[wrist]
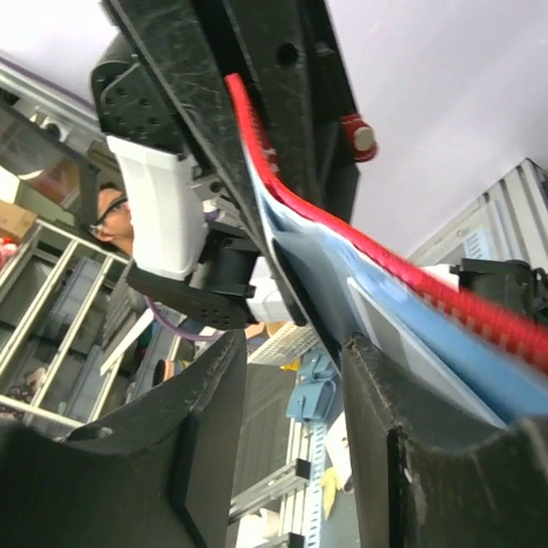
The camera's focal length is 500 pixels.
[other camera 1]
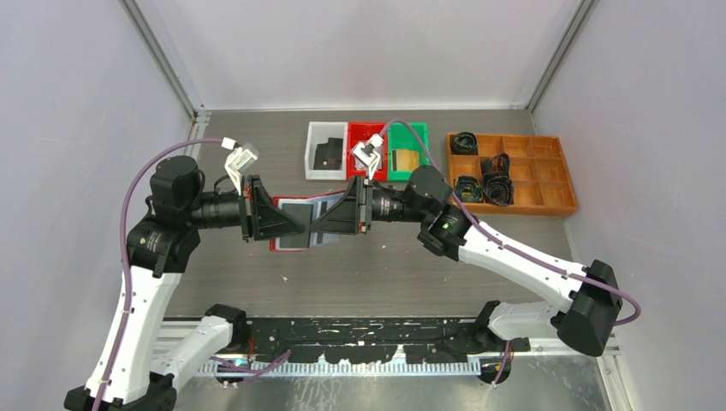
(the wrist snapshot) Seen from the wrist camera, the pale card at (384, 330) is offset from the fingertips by 2.3 cm right.
